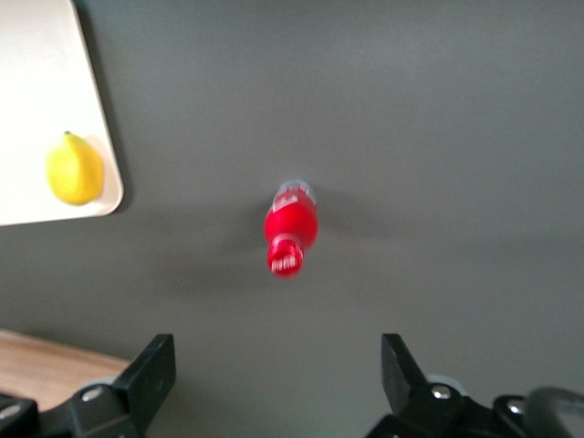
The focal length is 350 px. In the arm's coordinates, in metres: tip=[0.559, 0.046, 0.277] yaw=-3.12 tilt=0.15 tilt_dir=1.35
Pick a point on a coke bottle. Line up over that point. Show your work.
Coke bottle: at (290, 228)
Where the gripper would land: (289, 247)
Error right in the picture ≈ -0.001 m
Error up in the picture ≈ 0.007 m
Picture right, in the arm's axes = (cos(yaw), sin(yaw)) = (cos(-3.12), sin(-3.12)) = (-1.000, -0.022)
Picture up, in the arm's axes = (-sin(yaw), cos(yaw)) = (0.022, -1.000)
Move = error right × picture right + error up × picture up = -0.001 × (-1.000, -0.022) + 0.007 × (0.022, -1.000) = (0.001, -0.007) m
Goal = tip + move = (0.559, 0.046) + (0.001, -0.007) = (0.560, 0.039) m
Length of the move = √(0.001² + (-0.007)²) = 0.007 m
Lined up already (within 0.02 m)? 0.007 < 0.02, so yes
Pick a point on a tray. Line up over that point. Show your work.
Tray: at (36, 109)
Where the gripper would land: (289, 247)
Error right in the picture ≈ -0.301 m
Error up in the picture ≈ 0.112 m
Picture right, in the arm's axes = (cos(yaw), sin(yaw)) = (cos(-3.12), sin(-3.12)) = (-1.000, -0.022)
Picture up, in the arm's axes = (-sin(yaw), cos(yaw)) = (0.022, -1.000)
Move = error right × picture right + error up × picture up = -0.301 × (-1.000, -0.022) + 0.112 × (0.022, -1.000) = (0.303, -0.105) m
Goal = tip + move = (0.559, 0.046) + (0.303, -0.105) = (0.862, -0.059) m
Length of the move = √(0.303² + (-0.105)²) = 0.321 m
Lined up already (within 0.02 m)? 0.321 ≥ 0.02, so no
